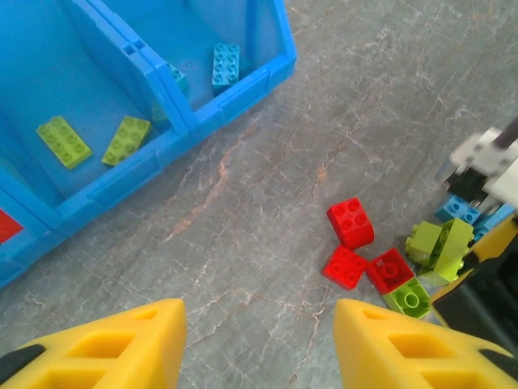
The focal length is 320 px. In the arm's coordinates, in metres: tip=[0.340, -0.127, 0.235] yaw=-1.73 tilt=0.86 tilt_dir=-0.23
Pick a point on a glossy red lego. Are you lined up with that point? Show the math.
Glossy red lego: at (351, 224)
Spot straight below the gripper: (243, 327)
Offset right in the picture ≈ 0.107 m
Offset up in the picture ≈ 0.094 m
Picture right, in the arm's axes = (cos(yaw), sin(yaw)) = (cos(-1.73), sin(-1.73)) = (-0.159, -0.987)
Picture up, in the arm's axes = (-sin(yaw), cos(yaw)) = (0.987, -0.159)
Move = offset right · picture right + offset up · picture up = 0.107 · (-0.159, -0.987) + 0.094 · (0.987, -0.159) = (0.076, -0.121) m
Target = tip + move = (0.340, -0.127) + (0.076, -0.121) = (0.416, -0.248) m
Distance to move = √(0.076² + (-0.121)²) = 0.143 m
Lined up (within 0.02 m)? 0.143 ≥ 0.02, so no
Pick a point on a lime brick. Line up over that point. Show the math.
Lime brick: at (58, 135)
Spot straight below the gripper: (243, 327)
Offset right in the picture ≈ -0.211 m
Offset up in the picture ≈ 0.200 m
Picture right, in the arm's axes = (cos(yaw), sin(yaw)) = (cos(-1.73), sin(-1.73)) = (-0.159, -0.987)
Picture up, in the arm's axes = (-sin(yaw), cos(yaw)) = (0.987, -0.159)
Move = offset right · picture right + offset up · picture up = -0.211 · (-0.159, -0.987) + 0.200 · (0.987, -0.159) = (0.231, 0.176) m
Target = tip + move = (0.340, -0.127) + (0.231, 0.176) = (0.571, 0.049) m
Distance to move = √(0.231² + 0.176²) = 0.290 m
Already lined up (within 0.02 m)? 0.290 ≥ 0.02, so no
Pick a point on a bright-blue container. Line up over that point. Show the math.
Bright-blue container: at (85, 61)
Spot straight below the gripper: (243, 327)
Offset right in the picture ≈ -0.209 m
Offset up in the picture ≈ 0.318 m
Picture right, in the arm's axes = (cos(yaw), sin(yaw)) = (cos(-1.73), sin(-1.73)) = (-0.159, -0.987)
Picture up, in the arm's axes = (-sin(yaw), cos(yaw)) = (0.987, -0.159)
Move = offset right · picture right + offset up · picture up = -0.209 · (-0.159, -0.987) + 0.318 · (0.987, -0.159) = (0.347, 0.156) m
Target = tip + move = (0.340, -0.127) + (0.347, 0.156) = (0.687, 0.029) m
Distance to move = √(0.347² + 0.156²) = 0.380 m
Already lined up (within 0.02 m)? 0.380 ≥ 0.02, so no
